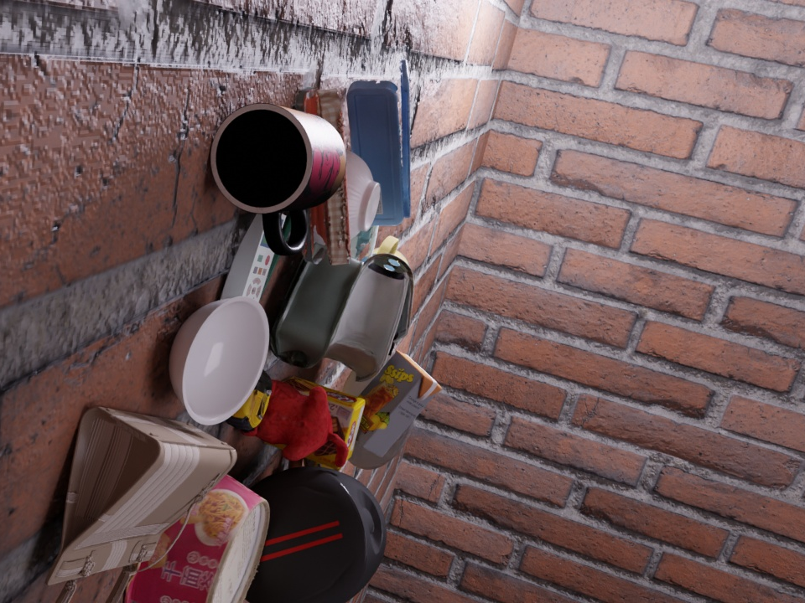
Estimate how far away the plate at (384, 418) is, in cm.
110.2
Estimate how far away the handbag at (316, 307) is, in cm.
87.5
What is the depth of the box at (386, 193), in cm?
107.1
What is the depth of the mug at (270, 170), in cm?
62.2
